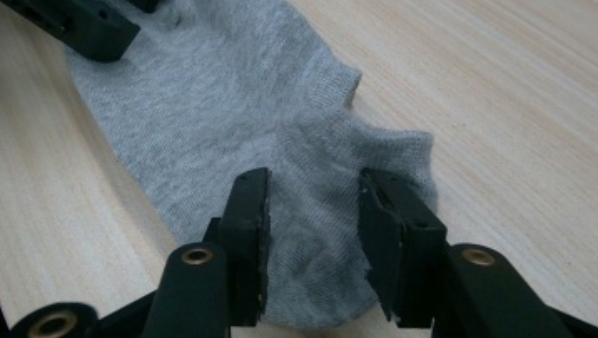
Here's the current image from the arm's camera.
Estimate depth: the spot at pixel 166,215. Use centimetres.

approx. 10.2 centimeters

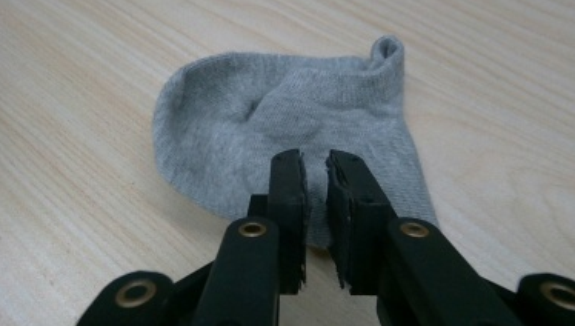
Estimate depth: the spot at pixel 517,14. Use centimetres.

approx. 16.9 centimeters

